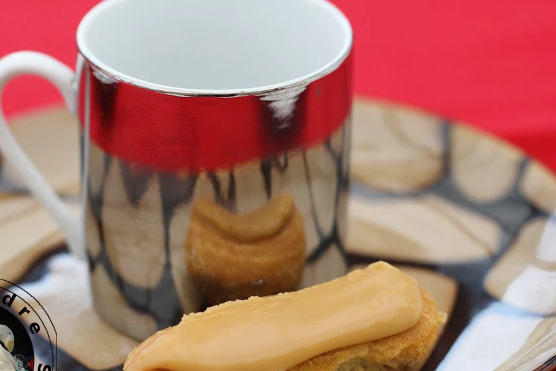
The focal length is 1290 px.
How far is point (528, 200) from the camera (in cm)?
33.8
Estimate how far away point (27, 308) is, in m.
0.306
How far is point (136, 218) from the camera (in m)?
0.284
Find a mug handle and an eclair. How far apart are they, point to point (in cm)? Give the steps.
Mug handle: pixel (13, 146), depth ≈ 31.1 cm
Eclair: pixel (281, 352), depth ≈ 26.2 cm
Gap across the image ≈ 7.7 cm
Depth gap = 31.1 - 26.2 = 4.9 cm
Straight-line distance = √(gap across the image² + depth gap²) = √(7.7² + 4.9²) = 9.1 cm
